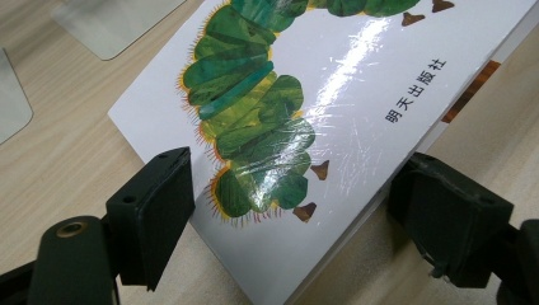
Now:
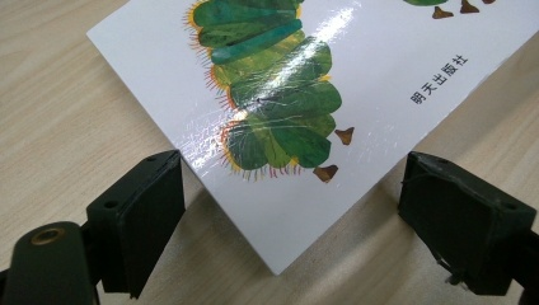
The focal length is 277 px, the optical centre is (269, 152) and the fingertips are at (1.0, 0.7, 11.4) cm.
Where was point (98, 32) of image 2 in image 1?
[116, 109]
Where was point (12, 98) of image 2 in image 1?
[51, 174]
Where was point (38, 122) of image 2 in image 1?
[69, 191]
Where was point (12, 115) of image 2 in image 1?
[50, 187]
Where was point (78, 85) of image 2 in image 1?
[98, 155]
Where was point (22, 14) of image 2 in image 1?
[61, 103]
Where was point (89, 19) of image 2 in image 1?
[109, 98]
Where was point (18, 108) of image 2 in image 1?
[55, 181]
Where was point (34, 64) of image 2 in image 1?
[68, 142]
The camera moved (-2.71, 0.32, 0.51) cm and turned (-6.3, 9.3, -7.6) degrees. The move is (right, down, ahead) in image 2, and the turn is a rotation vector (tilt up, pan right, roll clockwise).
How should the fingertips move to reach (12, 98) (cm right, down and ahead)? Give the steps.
Same point in image 1: (51, 174)
Lens distortion: small
Corrected for the turn = (51, 174) rotated by (6.3, -9.3, 7.6) degrees = (-33, 107)
Shift in x = -33 − 12 = -45 px
Pixels from centre = -33 − 269 = -302 px
Depth = (focal length × move right − pixels from centre × move ahead) / shift = (277 × (-2.71) − (-302) × 0.51) / (-45) = (-750.67 − (-154.02)) / (-45) = -596.65 / (-45) = 13.3 cm
Right of the camera ≈ -12.5 cm
Down from the camera ≈ -2.6 cm
From the fingertips = (right, down, depth) − fingertips = (-12.5, -2.6, 13.3) − (1.0, 0.7, 11.4) = (-13.5, -3.3, 1.9) cm
If I closed now, would that point be between the fingertips? no
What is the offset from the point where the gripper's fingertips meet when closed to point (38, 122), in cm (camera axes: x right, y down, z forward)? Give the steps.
Same point in image 1: (69, 191)
Lens distortion: small
Corrected for the turn = (69, 191) rotated by (6.3, -9.3, 7.6) degrees = (-10, 130)
Shift in x = -10 − 38 = -48 px
Pixels from centre = -10 − 269 = -279 px
Depth = (focal length × move right − pixels from centre × move ahead) / shift = (277 × (-2.71) − (-279) × 0.51) / (-48) = (-750.67 − (-142.29)) / (-48) = -608.38 / (-48) = 12.7 cm
Right of the camera = (x − centre x) × depth / focal length = (38 − 269) × 12.7 / 277 = -10.6 cm
Down from the camera = (y − centre y) × depth / focal length = (122 − 152) × 12.7 / 277 = -1.4 cm
From the fingertips = (right, down, depth) − fingertips = (-10.6, -1.4, 12.7) − (1.0, 0.7, 11.4) = (-11.6, -2.1, 1.3) cm
If I closed now, would that point be between the fingertips? no
